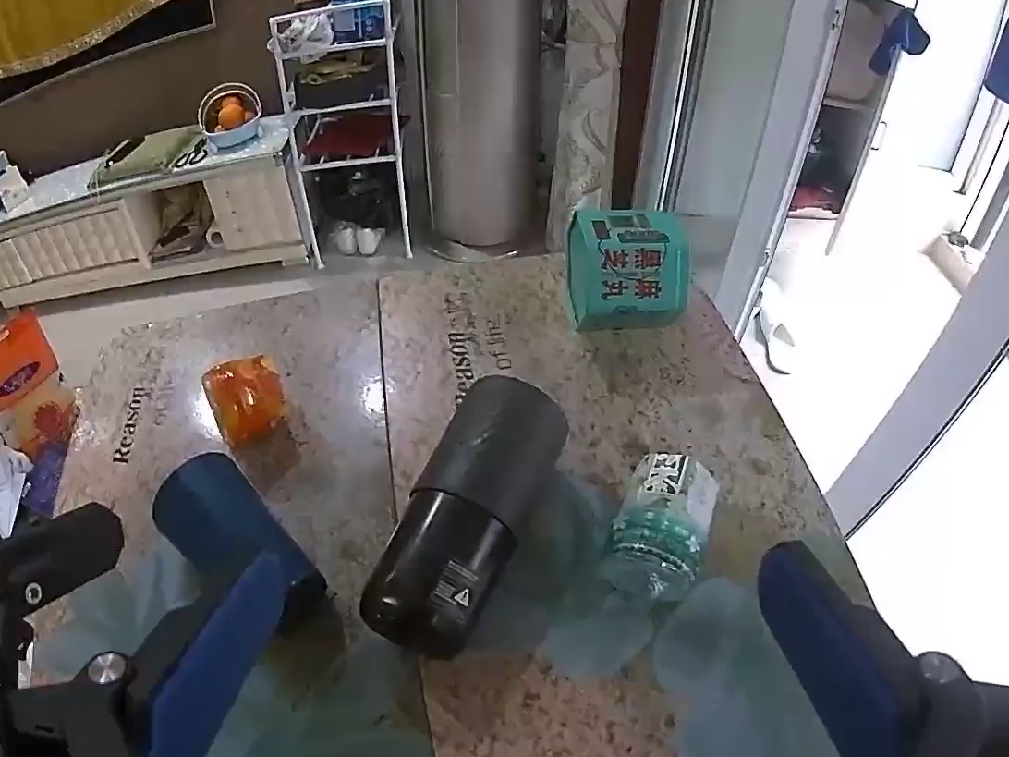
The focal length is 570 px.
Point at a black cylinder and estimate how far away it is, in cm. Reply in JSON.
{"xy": [443, 559], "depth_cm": 30.5}
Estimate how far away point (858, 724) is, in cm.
6.8
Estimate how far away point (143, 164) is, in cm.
139.4
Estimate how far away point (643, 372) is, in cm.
49.5
